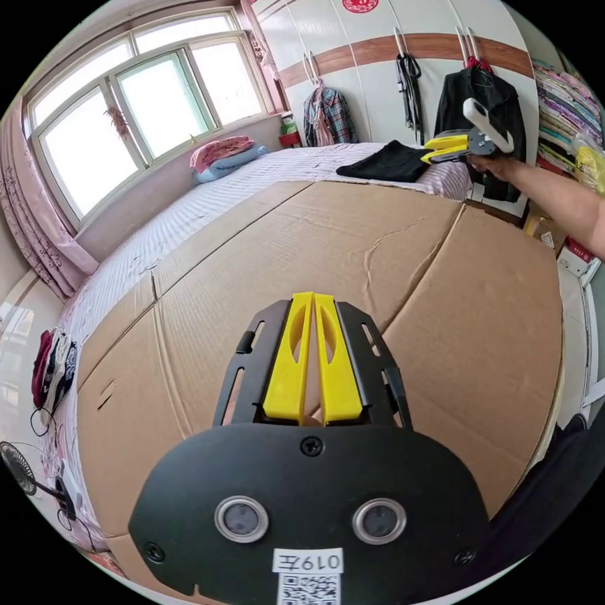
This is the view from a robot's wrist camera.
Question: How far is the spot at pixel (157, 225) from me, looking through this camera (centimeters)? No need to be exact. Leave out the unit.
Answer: 138

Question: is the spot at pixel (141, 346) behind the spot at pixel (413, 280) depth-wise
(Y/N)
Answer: Y

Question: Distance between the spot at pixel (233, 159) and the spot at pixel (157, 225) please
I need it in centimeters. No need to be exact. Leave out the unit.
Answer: 103

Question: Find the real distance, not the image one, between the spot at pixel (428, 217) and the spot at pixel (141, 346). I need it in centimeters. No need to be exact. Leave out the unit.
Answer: 82

